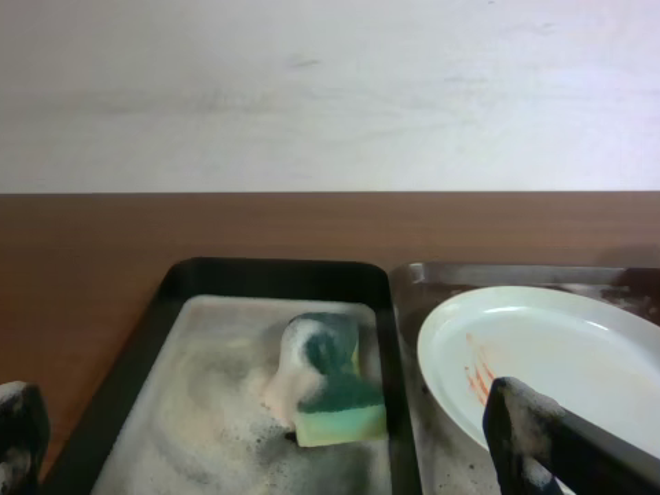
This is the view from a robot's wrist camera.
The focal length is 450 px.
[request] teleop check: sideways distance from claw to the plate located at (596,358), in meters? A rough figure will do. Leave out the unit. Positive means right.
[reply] 0.24
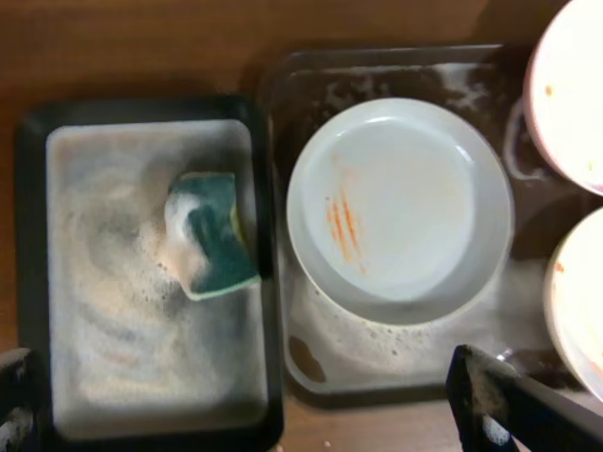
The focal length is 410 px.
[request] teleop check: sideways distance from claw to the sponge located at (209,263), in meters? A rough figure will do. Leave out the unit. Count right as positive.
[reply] -0.03
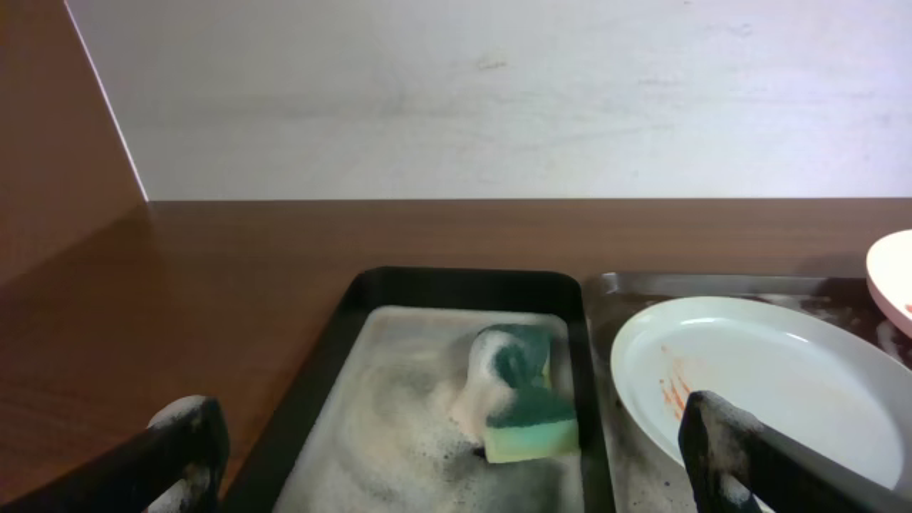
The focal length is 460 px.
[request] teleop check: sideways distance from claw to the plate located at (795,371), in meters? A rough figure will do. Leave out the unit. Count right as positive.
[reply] 0.24
